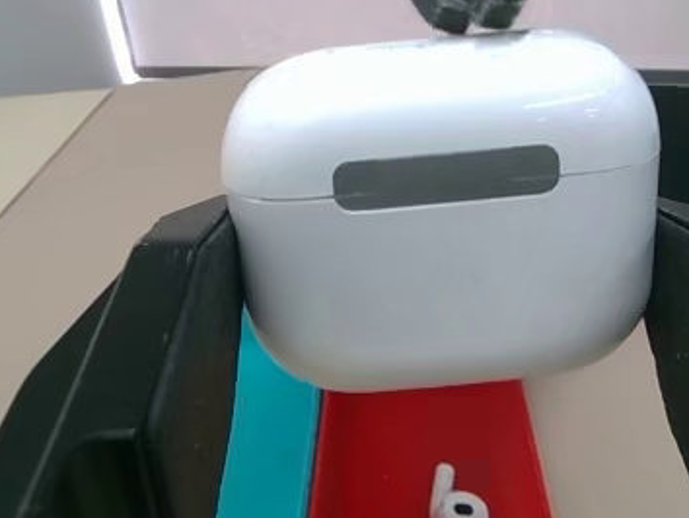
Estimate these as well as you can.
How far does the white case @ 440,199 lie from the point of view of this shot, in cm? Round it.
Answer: ~8 cm.
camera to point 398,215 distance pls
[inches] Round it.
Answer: ~3 in.
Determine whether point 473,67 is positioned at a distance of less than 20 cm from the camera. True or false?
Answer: True.
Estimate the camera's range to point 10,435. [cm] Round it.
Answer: ~6 cm.
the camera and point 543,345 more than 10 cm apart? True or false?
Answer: False.
